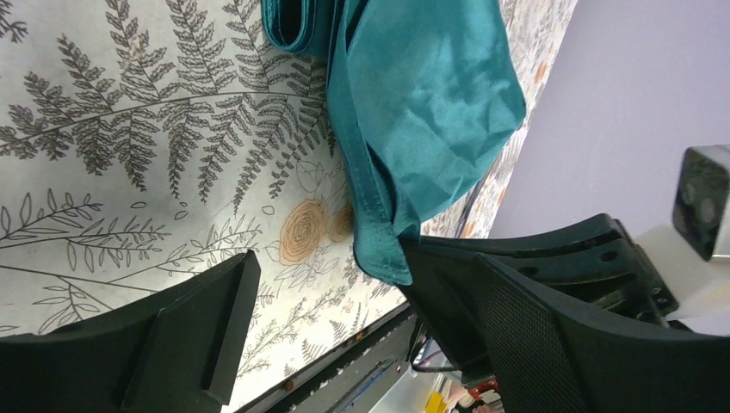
Is the spot at (x=176, y=128) nearer the camera than the spot at (x=296, y=321) is?
Yep.
Depth difference? the spot at (x=355, y=84) vs. the spot at (x=560, y=326). A rough figure will do.
12 cm.
Estimate how far from the lens the napkin located at (x=422, y=94) is. A rough figure will do.
25 cm.
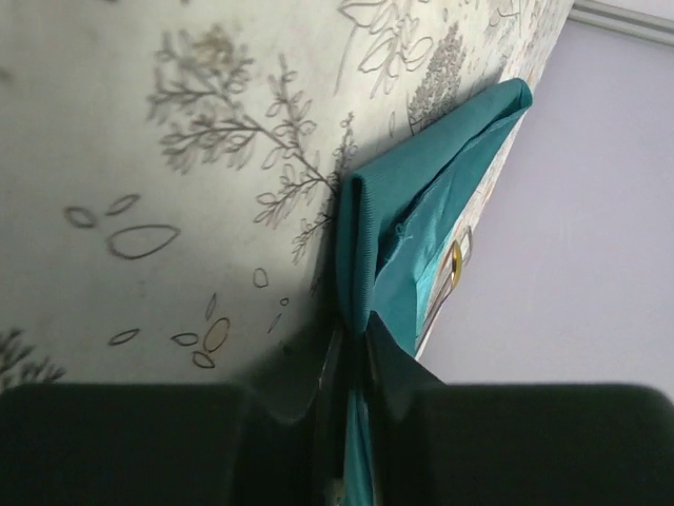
Is the spot at (x=274, y=100) nearer the camera than the spot at (x=151, y=421) is?
Nope.
Depth difference? the utensil located at (x=456, y=264) vs. the spot at (x=257, y=246). A rough figure will do.
38 cm.
Estimate how far from the lens the spot at (x=583, y=141) is. A rough figure will do.
76 cm.
